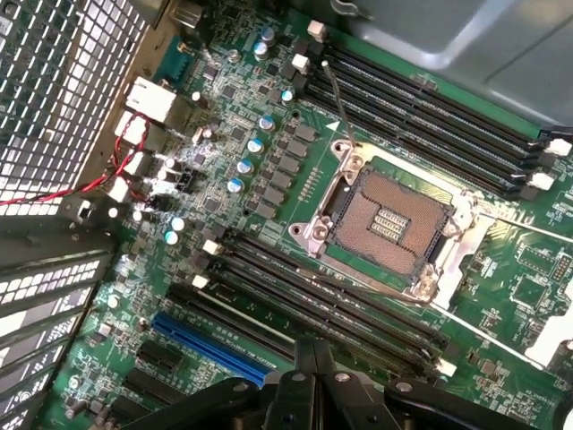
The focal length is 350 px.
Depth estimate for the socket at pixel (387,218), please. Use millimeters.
212 mm.
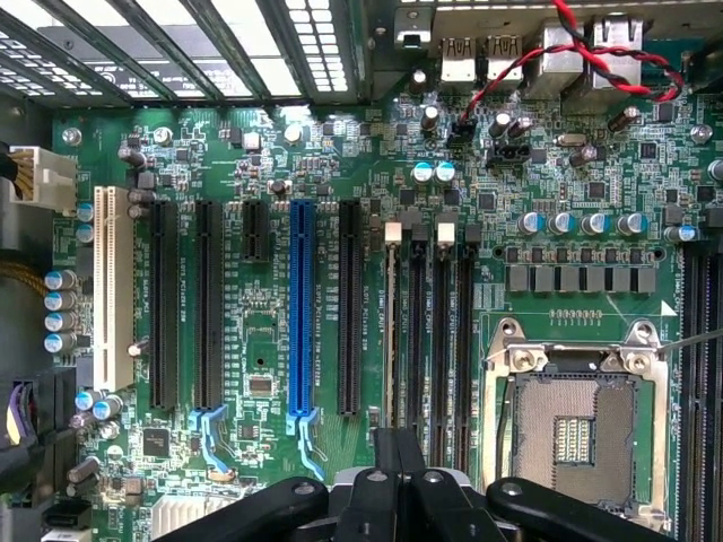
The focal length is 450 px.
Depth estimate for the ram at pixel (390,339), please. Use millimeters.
190 mm.
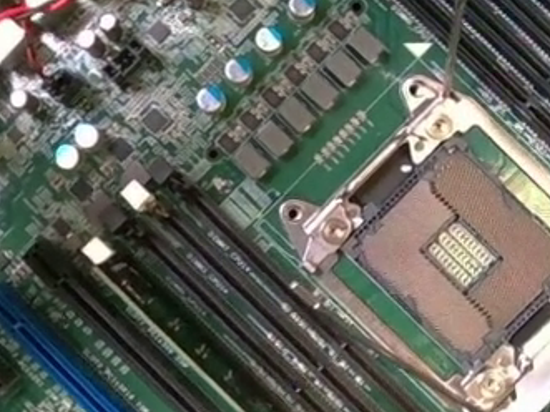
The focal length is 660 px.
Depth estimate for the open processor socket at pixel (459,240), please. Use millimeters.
217 mm.
